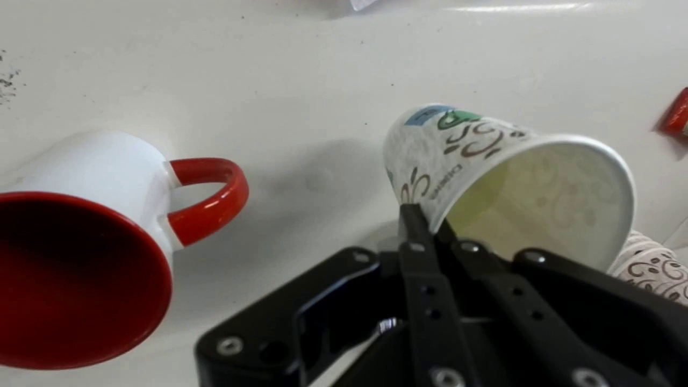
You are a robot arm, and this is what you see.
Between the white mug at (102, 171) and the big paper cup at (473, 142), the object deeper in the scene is the white mug.
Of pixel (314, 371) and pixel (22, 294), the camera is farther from pixel (22, 294).
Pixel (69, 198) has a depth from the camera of fifteen centimetres.
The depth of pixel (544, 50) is thirty centimetres.
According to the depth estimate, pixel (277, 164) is twenty-eight centimetres from the camera.
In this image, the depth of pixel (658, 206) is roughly forty-one centimetres.
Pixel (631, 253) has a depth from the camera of thirty-seven centimetres.
